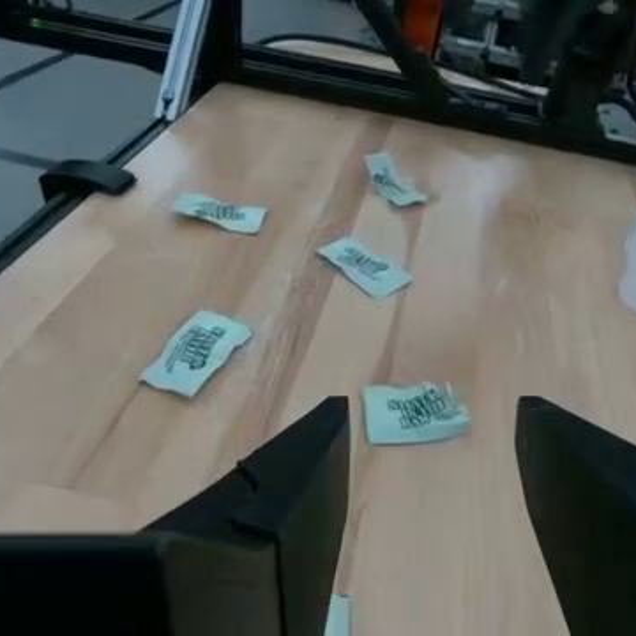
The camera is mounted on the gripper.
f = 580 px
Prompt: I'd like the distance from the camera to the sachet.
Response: Roughly 11.3 in from the viewpoint.

